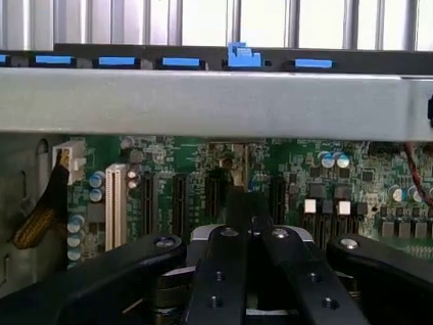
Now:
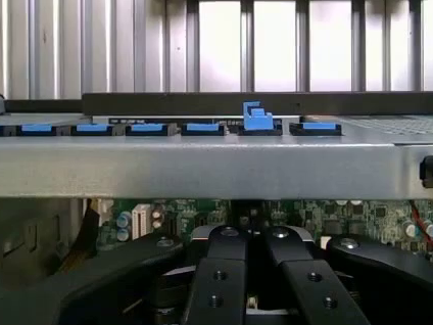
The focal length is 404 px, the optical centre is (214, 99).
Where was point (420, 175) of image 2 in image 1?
[428, 113]
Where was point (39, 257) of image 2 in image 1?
[2, 214]
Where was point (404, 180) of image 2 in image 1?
[411, 118]
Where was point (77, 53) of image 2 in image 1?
[49, 1]
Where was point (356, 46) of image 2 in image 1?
[350, 2]
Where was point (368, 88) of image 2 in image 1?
[359, 47]
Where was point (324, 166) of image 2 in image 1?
[320, 99]
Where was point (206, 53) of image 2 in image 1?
[190, 5]
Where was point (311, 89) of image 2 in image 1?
[301, 46]
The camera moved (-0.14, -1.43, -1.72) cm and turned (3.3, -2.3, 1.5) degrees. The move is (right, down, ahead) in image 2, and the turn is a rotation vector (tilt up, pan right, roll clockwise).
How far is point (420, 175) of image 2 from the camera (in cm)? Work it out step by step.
Match in image 1: (428, 113)
Lens distortion: small
With the camera's turn undone = (428, 113) rotated by (-3.3, 2.3, -1.5) degrees = (451, 131)
Shift in y = 131 − 175 = -44 px
Pixels from centre = 131 − 99 = 32 px
Depth = (focal length × move down − pixels from centre × move ahead) ÷ shift = (404 × (-1.43) − 32 × (-1.72)) ÷ (-44) = (-577.72 − (-55.04)) ÷ (-44) = -522.68 ÷ (-44) = 11.9 cm
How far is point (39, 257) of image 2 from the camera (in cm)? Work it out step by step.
Match in image 1: (2, 214)
Lens distortion: small
With the camera's turn undone = (2, 214) rotated by (-3.3, 2.3, -1.5) degrees = (22, 242)
Shift in x = 22 − 39 = -17 px
Pixels from centre = 22 − 214 = -192 px
Depth = (focal length × move right − pixels from centre × move ahead) ÷ shift = (404 × (-0.14) − (-192) × (-1.72)) ÷ (-17) = (-56.56 − 330.24) ÷ (-17) = -386.8 ÷ (-17) = 22.8 cm
